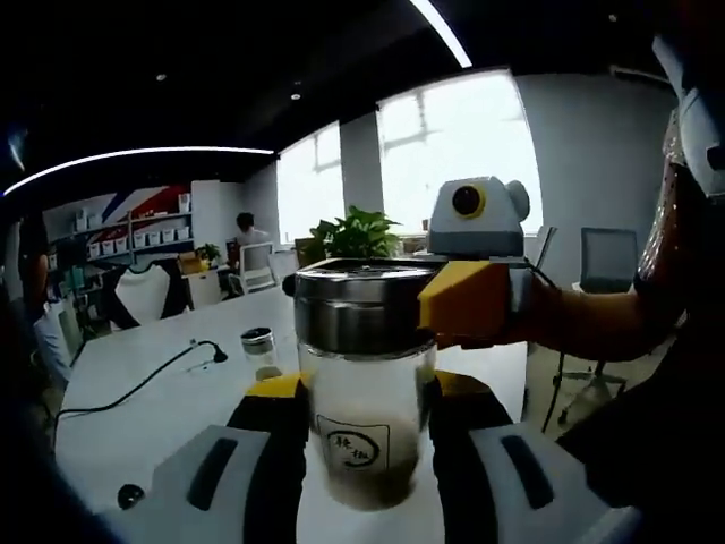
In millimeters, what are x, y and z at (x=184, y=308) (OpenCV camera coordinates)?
(-877, 182, 863)

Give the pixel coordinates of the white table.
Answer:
[147, 419]

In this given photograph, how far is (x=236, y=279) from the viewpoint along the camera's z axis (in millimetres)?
2404

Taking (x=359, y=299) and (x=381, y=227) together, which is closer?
(x=359, y=299)

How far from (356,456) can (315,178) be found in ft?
12.35

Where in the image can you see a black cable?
(142,383)

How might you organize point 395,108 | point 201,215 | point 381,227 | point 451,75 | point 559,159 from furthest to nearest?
point 201,215
point 395,108
point 451,75
point 559,159
point 381,227

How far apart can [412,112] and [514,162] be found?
4.260 ft

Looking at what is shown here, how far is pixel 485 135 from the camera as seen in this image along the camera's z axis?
6.305 feet

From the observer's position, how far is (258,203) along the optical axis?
448.6 cm

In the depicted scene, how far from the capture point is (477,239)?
0.16 metres

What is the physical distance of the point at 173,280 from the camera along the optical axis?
864 mm

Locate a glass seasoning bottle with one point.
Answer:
[365, 436]

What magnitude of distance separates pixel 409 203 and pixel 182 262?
2792 mm

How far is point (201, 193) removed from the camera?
154.61 inches

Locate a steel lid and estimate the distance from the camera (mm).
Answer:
(354, 306), 69 mm

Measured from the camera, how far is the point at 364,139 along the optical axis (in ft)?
8.90

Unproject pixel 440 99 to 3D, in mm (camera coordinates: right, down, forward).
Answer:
(784, -1914, 2084)

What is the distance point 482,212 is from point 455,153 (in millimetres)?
2456

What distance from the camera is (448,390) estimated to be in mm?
87

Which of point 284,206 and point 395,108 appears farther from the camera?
point 284,206
